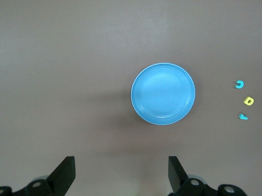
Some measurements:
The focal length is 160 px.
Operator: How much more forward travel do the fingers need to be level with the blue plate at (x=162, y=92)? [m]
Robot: 0.350 meters
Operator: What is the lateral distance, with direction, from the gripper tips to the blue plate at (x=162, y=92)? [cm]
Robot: right 10.7 centimeters
